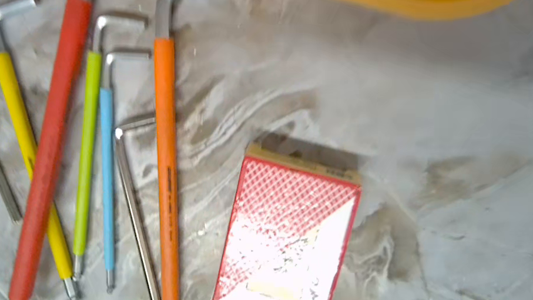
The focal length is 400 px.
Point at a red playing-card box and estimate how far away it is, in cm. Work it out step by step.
Position in the image: (295, 199)
Edge pixels: (228, 230), (342, 261)
Size in pixels = sqrt((342 - 228)^2 + (261 - 230)^2) = 118 px
True size: about 6.4 cm
Depth = focal length * true size / size in pixels = 400 * 6.4 / 118 = 21.7 cm
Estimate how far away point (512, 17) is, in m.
0.203
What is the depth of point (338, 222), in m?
0.212
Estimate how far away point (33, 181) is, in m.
0.237
